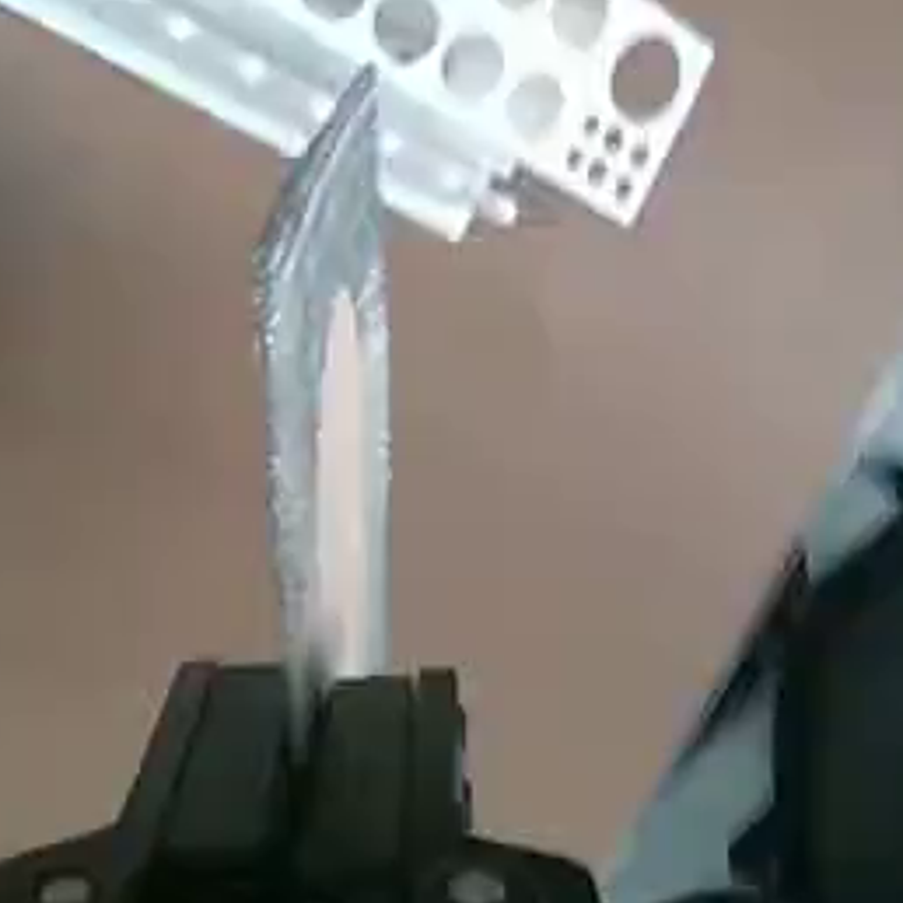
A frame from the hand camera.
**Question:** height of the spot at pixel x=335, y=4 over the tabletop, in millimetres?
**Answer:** 97 mm

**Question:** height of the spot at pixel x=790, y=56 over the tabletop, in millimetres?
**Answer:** 0 mm

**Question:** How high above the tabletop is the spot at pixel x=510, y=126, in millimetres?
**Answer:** 98 mm

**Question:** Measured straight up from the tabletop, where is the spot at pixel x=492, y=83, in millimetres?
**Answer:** 98 mm

